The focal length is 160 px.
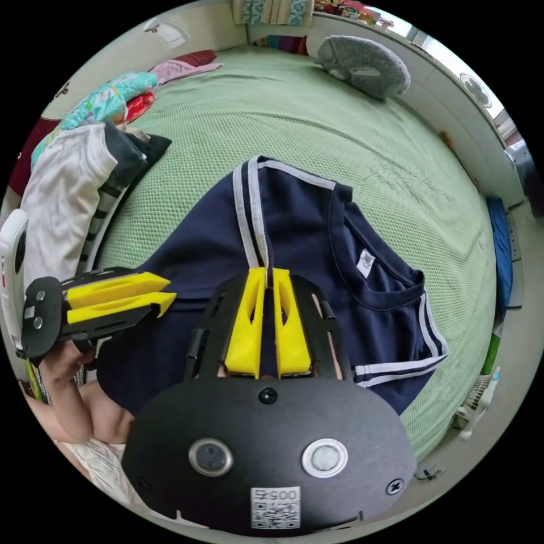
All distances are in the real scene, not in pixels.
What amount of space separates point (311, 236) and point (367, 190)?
14.8 cm

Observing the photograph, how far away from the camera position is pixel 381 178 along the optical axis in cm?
22.5

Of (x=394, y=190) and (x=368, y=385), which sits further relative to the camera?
(x=394, y=190)

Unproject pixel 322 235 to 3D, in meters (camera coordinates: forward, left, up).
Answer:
(0.185, -0.061, 0.050)

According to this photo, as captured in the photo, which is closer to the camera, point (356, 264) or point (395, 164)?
point (356, 264)

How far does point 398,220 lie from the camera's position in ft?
0.68

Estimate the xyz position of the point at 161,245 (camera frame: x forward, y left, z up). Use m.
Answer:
(0.187, 0.158, 0.043)

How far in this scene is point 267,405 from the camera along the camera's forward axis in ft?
0.14

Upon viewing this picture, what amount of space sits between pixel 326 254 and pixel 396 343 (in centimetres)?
17.5

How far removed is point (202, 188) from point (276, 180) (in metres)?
0.11

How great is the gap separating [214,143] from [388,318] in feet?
1.30

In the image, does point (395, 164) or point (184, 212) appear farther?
point (395, 164)

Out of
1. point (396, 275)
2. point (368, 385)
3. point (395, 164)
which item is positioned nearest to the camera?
point (368, 385)

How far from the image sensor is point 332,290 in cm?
18.7

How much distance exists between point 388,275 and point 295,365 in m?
0.21

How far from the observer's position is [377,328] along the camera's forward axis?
18.3cm

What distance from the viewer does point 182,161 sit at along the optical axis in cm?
20.2

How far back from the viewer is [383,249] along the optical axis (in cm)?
19.7

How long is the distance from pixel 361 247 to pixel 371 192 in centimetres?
11.2

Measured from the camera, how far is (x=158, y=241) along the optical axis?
0.19 meters

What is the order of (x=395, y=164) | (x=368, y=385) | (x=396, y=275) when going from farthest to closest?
1. (x=395, y=164)
2. (x=396, y=275)
3. (x=368, y=385)

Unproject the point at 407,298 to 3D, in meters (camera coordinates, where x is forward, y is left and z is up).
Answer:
(0.185, -0.200, -0.034)

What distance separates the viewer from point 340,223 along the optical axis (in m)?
0.18
